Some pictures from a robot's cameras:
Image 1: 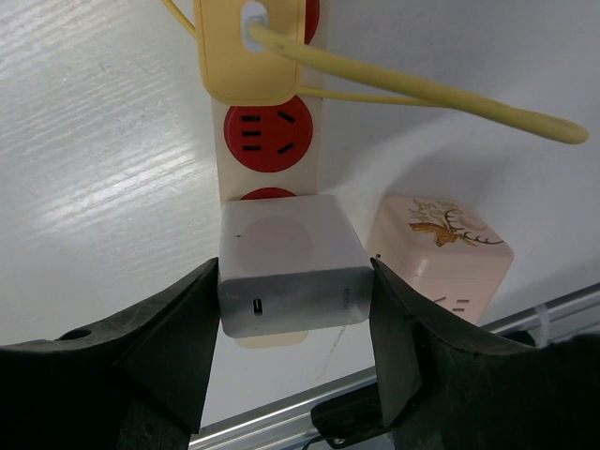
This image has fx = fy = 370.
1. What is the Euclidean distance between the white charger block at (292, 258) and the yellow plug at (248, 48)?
Around 70 mm
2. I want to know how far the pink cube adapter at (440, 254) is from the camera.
Around 171 mm
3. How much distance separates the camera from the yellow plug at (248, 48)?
Around 93 mm
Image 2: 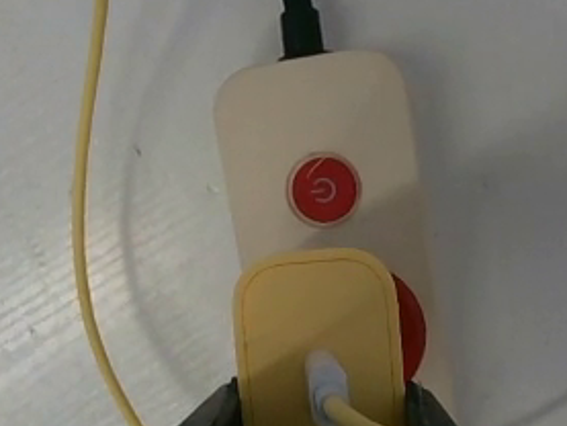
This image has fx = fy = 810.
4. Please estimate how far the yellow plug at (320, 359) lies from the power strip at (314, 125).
Around 74 mm
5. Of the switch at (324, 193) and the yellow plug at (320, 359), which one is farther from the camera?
The switch
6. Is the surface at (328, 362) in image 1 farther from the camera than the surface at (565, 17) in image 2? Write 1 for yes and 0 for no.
1
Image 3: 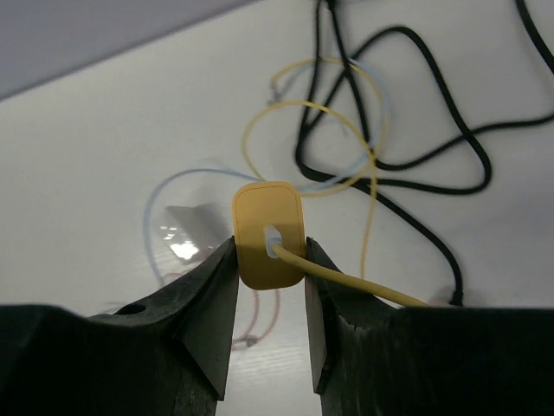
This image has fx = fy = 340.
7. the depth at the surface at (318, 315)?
Around 93 mm
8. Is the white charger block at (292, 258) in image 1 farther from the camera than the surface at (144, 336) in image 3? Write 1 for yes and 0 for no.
1
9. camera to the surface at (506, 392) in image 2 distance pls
Around 216 mm
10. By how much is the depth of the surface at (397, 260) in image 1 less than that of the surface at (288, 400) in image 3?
169 mm
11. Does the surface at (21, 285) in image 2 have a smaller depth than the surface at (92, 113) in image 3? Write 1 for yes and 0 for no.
1
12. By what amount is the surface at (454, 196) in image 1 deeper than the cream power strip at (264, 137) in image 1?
Around 69 mm
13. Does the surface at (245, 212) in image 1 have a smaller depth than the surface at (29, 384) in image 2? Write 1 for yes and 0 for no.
1
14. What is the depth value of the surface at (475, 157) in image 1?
Around 210 mm
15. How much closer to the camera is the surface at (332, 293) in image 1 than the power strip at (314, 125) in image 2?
59 mm
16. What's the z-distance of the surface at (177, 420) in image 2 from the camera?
Around 226 mm
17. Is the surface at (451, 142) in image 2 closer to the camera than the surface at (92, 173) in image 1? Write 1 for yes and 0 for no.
0
